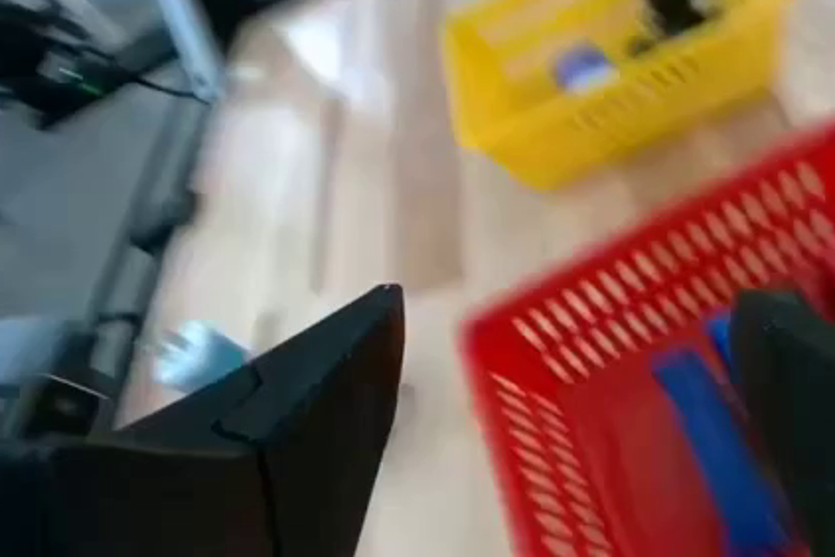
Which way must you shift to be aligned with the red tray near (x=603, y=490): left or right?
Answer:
right
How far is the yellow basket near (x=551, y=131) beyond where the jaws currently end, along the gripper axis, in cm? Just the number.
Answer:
18.3
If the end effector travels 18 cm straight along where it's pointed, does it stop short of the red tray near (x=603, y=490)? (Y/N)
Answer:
N.
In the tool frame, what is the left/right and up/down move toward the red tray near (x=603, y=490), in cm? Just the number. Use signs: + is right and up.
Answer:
(2.3, -11.9)
